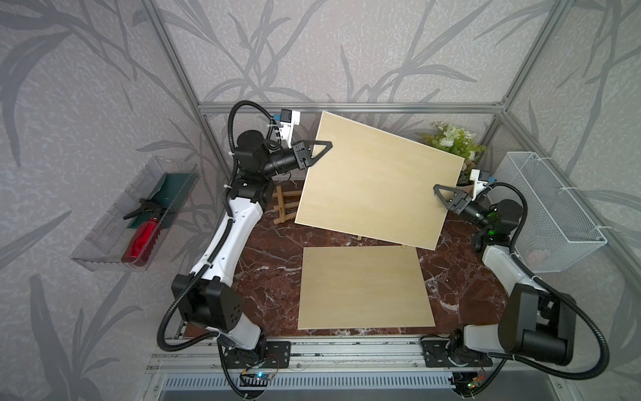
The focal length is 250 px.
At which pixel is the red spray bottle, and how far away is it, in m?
(138, 249), 0.570 m
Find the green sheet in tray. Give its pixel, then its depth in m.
(175, 192), 0.687 m
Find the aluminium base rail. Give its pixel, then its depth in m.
(168, 369), 0.737 m
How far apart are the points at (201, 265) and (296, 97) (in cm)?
72.6
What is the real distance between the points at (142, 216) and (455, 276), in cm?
102.4
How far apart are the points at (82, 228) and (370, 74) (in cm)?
92.6
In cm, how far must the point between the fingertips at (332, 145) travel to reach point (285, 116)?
13.4
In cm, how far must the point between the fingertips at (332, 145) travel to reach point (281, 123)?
13.5
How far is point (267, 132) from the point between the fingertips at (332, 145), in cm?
16.1
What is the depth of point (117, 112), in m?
0.64
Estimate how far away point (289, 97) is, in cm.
95.3
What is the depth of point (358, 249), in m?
0.99
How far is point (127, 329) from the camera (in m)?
0.67
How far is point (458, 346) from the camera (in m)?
0.67
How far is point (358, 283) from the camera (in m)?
0.91
